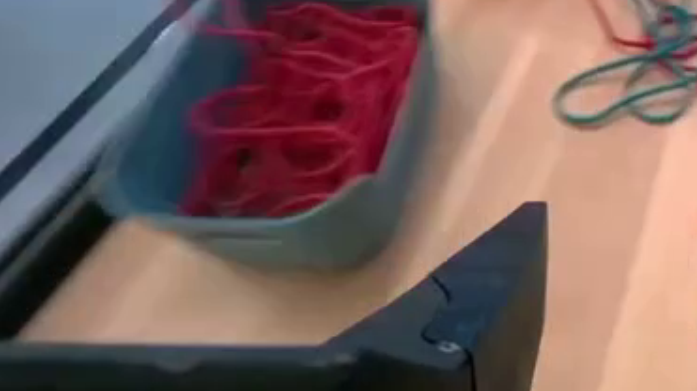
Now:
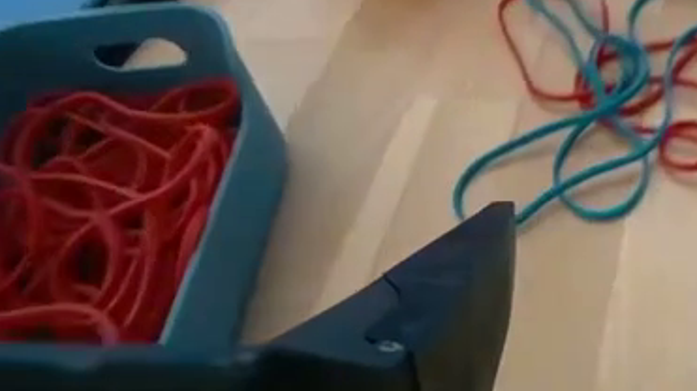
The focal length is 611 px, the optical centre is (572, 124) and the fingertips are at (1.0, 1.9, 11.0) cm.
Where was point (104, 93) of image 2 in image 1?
[327, 4]
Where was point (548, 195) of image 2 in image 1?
[620, 104]
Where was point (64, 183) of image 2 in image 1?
[309, 57]
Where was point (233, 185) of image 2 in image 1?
[424, 68]
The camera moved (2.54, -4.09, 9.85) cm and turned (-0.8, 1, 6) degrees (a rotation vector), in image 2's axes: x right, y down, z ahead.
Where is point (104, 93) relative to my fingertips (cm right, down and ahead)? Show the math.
Match in image 1: (327, 4)
Lens distortion: small
With the camera's turn undone = (327, 4) rotated by (0.8, -1, -6) degrees = (302, 21)
Shift in x = 302 - 104 = 198 px
Pixels from centre = 302 - 572 = -270 px
Depth = (focal length * move right - pixels from centre * move ahead) / shift = (611 * 2.54 - (-270) * 9.85) / 198 = (1551.94 - (-2659.5)) / 198 = 4211.44 / 198 = 21.3 cm
Right of the camera: about -16.6 cm
Down from the camera: about -1.1 cm
Offset = (right, down, depth) - fingertips = (-16.6, -1.1, 21.3) - (1.0, 1.9, 11.0) = (-17.6, -3.0, 10.3) cm
Would closing now pinch that exact spot? no
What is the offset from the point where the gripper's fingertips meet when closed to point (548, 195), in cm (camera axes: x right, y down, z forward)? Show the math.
Match in image 1: (620, 104)
Lens distortion: small
With the camera's turn undone = (620, 104) rotated by (0.8, -1, -6) degrees = (607, 91)
Shift in y = 91 - 195 = -104 px
Pixels from centre = 91 - 124 = -33 px
Depth = (focal length * move down - pixels from centre * move ahead) / shift = (611 * (-4.09) - (-33) * 9.85) / (-104) = (-2498.99 - (-325.05)) / (-104) = -2173.94 / (-104) = 20.9 cm
Right of the camera = (x - centre x) * depth / focal length = (548 - 572) * 20.9 / 611 = -0.8 cm
Down from the camera = (y - centre y) * depth / focal length = (195 - 124) * 20.9 / 611 = 2.4 cm
Offset = (right, down, depth) - fingertips = (-0.8, 2.4, 20.9) - (1.0, 1.9, 11.0) = (-1.8, 0.5, 9.9) cm
Would closing now pinch that exact spot? no
